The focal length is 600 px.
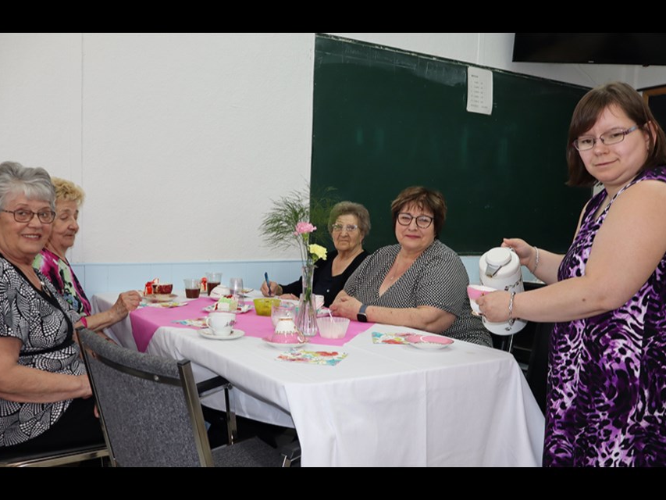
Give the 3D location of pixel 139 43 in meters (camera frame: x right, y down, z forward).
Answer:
(-1.07, -1.14, 3.31)

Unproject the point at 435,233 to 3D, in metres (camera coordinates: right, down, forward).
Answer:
(0.43, -0.07, 2.56)

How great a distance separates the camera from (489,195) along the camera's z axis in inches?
191

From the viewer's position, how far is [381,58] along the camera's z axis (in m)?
4.18

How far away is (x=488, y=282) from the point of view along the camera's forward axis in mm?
1813

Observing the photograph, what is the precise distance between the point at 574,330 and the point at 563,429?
0.83 feet

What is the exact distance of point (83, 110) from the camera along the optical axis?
317 centimetres

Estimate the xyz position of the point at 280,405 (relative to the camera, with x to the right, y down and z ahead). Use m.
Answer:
(-0.13, 0.38, 1.47)

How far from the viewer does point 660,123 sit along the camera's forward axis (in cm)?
494

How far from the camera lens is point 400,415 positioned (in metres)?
1.51

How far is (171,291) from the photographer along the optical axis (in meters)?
2.92

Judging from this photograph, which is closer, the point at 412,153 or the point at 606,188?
the point at 606,188

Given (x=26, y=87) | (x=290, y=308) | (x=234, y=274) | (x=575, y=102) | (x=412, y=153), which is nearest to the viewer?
(x=290, y=308)

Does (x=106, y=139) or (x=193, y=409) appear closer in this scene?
(x=193, y=409)

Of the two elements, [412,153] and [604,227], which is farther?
[412,153]

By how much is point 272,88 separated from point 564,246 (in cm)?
312

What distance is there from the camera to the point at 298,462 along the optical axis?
5.55 feet

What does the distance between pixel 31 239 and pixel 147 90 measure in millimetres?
1725

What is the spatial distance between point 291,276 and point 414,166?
4.12 ft

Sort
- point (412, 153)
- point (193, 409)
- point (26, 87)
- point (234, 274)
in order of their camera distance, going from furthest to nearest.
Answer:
1. point (412, 153)
2. point (234, 274)
3. point (26, 87)
4. point (193, 409)

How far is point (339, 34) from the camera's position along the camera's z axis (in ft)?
13.1

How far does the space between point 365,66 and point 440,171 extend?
1.00 meters

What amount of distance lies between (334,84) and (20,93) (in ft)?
6.20
